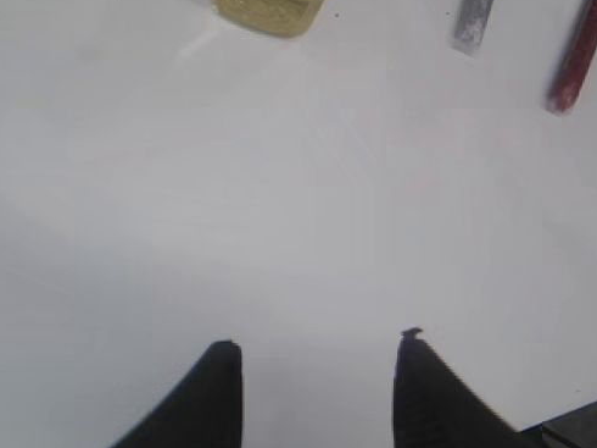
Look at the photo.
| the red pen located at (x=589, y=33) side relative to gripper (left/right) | right |
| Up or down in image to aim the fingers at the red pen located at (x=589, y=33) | up |
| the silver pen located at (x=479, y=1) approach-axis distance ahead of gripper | 26.6 cm |
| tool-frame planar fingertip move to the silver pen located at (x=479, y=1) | 9.3 cm right; 6.8 cm up |
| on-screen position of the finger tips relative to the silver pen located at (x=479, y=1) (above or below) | below |
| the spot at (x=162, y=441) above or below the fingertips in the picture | below |
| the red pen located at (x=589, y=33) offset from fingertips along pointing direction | 27.6 cm |
